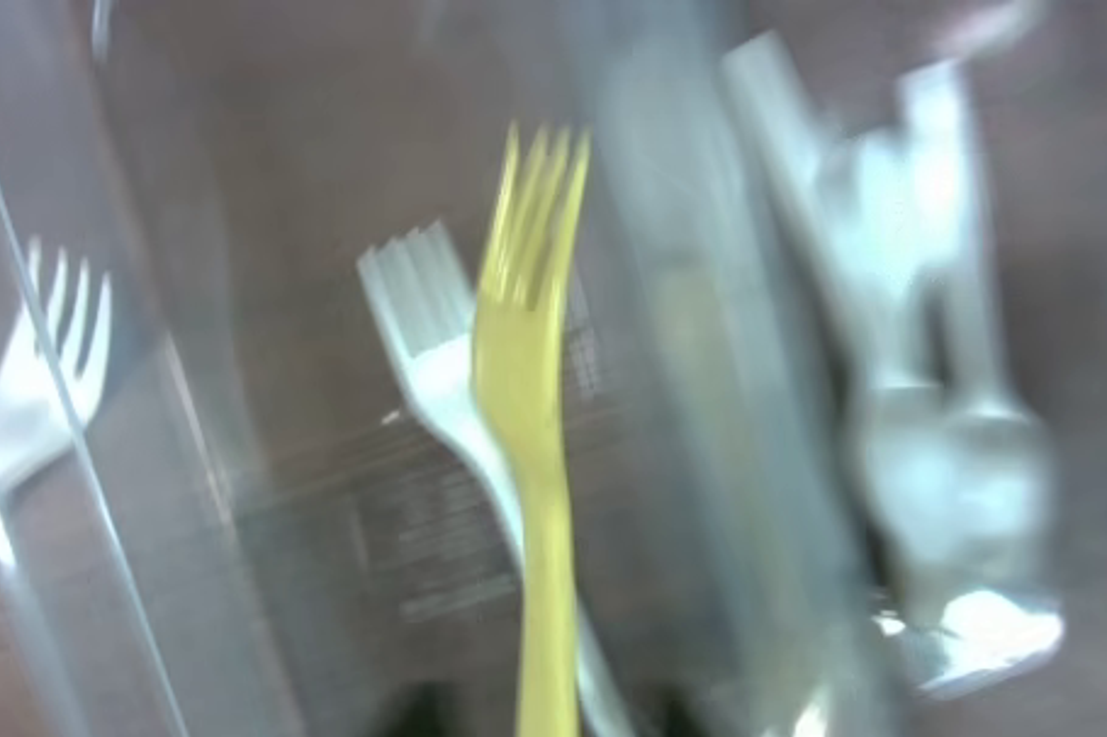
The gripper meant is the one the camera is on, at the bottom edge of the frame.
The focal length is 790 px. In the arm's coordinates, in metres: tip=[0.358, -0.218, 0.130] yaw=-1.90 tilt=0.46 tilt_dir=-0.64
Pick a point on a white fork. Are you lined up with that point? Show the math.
White fork: pixel (15, 417)
Going straight down, the gripper lands at: (481, 543)
Gap right in the image ≈ -0.126 m
Gap up in the image ≈ 0.035 m
Image right, in the arm's axes = (cos(yaw), sin(yaw)) = (cos(-1.90), sin(-1.90)) = (-0.323, -0.946)
Image up, in the arm's axes = (-sin(yaw), cos(yaw)) = (0.946, -0.323)
Move = gap right * image right + gap up * image up = -0.126 * (-0.323, -0.946) + 0.035 * (0.946, -0.323) = (0.074, 0.108) m
New position = tip + move = (0.358, -0.218) + (0.074, 0.108) = (0.432, -0.110) m
Distance to move = sqrt(0.074^2 + 0.108^2) = 0.131 m
Lined up (within 0.02 m)? 0.131 >= 0.02, so no
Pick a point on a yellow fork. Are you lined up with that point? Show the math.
Yellow fork: pixel (524, 244)
Going straight down, the gripper lands at: (481, 543)
Gap right in the image ≈ 0.010 m
Gap up in the image ≈ 0.087 m
Image right, in the arm's axes = (cos(yaw), sin(yaw)) = (cos(-1.90), sin(-1.90)) = (-0.323, -0.946)
Image up, in the arm's axes = (-sin(yaw), cos(yaw)) = (0.946, -0.323)
Move = gap right * image right + gap up * image up = 0.010 * (-0.323, -0.946) + 0.087 * (0.946, -0.323) = (0.079, -0.038) m
New position = tip + move = (0.358, -0.218) + (0.079, -0.038) = (0.437, -0.256) m
Distance to move = sqrt(0.079^2 + (-0.038)^2) = 0.088 m
Lined up (within 0.02 m)? 0.088 >= 0.02, so no
